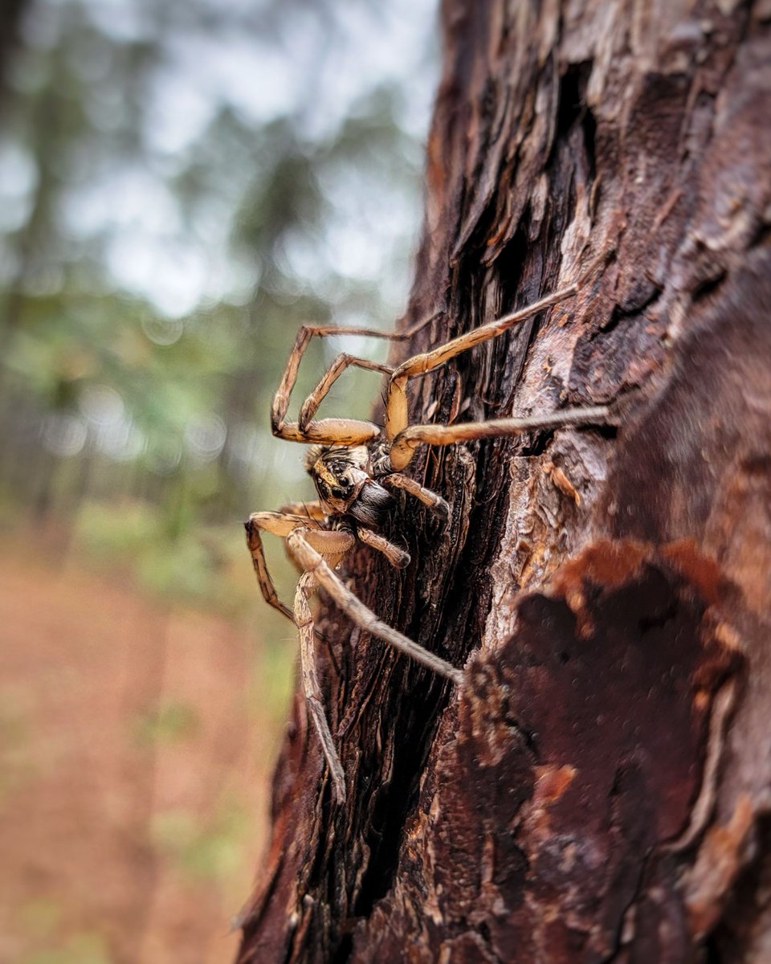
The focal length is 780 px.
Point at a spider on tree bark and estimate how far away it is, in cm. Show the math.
Location: (368, 485)
Endpoints: (333, 790), (603, 257)
Span in pixels = sqrt((603 - 333)**2 + (790 - 257)**2) = 597 px
Real span ~ 7.0 cm
Distance from the camera = focal length * real span / span in pixels = 780 * 7.0 / 597 = 9.1 cm
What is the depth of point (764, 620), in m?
0.05
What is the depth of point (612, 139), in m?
0.07
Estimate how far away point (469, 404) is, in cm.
8.3
